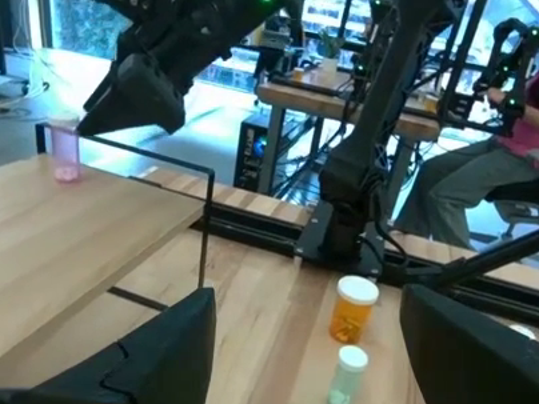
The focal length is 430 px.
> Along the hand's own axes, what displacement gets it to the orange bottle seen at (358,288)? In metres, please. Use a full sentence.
Using the gripper's own axes, the move from the fingertips to the orange bottle seen at (358,288) is 0.087 m right, 0.167 m down and 0.330 m forward.
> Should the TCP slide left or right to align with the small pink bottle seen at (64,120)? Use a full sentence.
To reach the small pink bottle seen at (64,120), the hand has to go left.
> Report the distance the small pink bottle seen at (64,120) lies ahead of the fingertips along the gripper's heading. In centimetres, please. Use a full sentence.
The axial distance from the jaws to the small pink bottle seen at (64,120) is 30.1 cm.
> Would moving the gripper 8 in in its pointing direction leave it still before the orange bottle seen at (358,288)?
yes
